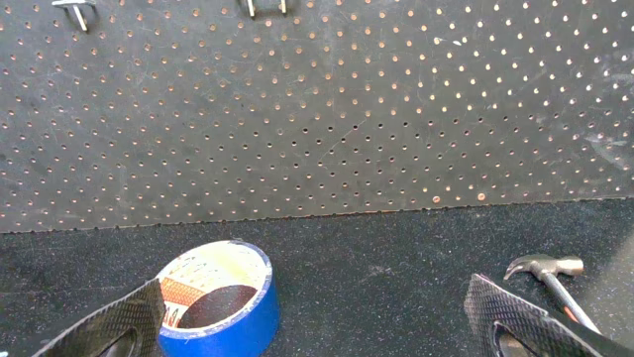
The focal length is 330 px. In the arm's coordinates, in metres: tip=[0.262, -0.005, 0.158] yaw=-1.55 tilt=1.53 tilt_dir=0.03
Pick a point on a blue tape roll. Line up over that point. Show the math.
Blue tape roll: at (241, 335)
Where the gripper would land: below the picture
Offset right in the picture ≈ -0.059 m
Offset up in the picture ≈ 0.062 m
Picture right, in the arm's axes = (cos(yaw), sin(yaw)) = (cos(-1.55), sin(-1.55)) = (0.021, -1.000)
Picture up, in the arm's axes = (-sin(yaw), cos(yaw)) = (1.000, 0.021)
Move = offset right × picture right + offset up × picture up = -0.059 × (0.021, -1.000) + 0.062 × (1.000, 0.021) = (0.061, 0.060) m
Target = tip + move = (0.262, -0.005) + (0.061, 0.060) = (0.323, 0.055) m
Length of the move = √(0.061² + 0.060²) = 0.086 m
Already lined up (within 0.02 m)? 0.086 ≥ 0.02, so no
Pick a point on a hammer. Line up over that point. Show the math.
Hammer: at (540, 264)
Where the gripper would land: below the picture
Offset right in the picture ≈ 0.177 m
Offset up in the picture ≈ 0.131 m
Picture right, in the arm's axes = (cos(yaw), sin(yaw)) = (cos(-1.55), sin(-1.55)) = (0.021, -1.000)
Picture up, in the arm's axes = (-sin(yaw), cos(yaw)) = (1.000, 0.021)
Move = offset right × picture right + offset up × picture up = 0.177 × (0.021, -1.000) + 0.131 × (1.000, 0.021) = (0.135, -0.174) m
Target = tip + move = (0.262, -0.005) + (0.135, -0.174) = (0.397, -0.179) m
Length of the move = √(0.135² + (-0.174)²) = 0.220 m
Already lined up (within 0.02 m)? 0.220 ≥ 0.02, so no
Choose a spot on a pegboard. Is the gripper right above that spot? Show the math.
Pegboard: at (196, 113)
Where the gripper would land: below the picture
Offset right in the picture ≈ -0.127 m
Offset up in the picture ≈ 0.245 m
Picture right, in the arm's axes = (cos(yaw), sin(yaw)) = (cos(-1.55), sin(-1.55)) = (0.021, -1.000)
Picture up, in the arm's axes = (-sin(yaw), cos(yaw)) = (1.000, 0.021)
Move = offset right × picture right + offset up × picture up = -0.127 × (0.021, -1.000) + 0.245 × (1.000, 0.021) = (0.242, 0.132) m
Target = tip + move = (0.262, -0.005) + (0.242, 0.132) = (0.504, 0.127) m
Length of the move = √(0.242² + 0.132²) = 0.276 m
Lined up (within 0.02 m)? 0.276 ≥ 0.02, so no
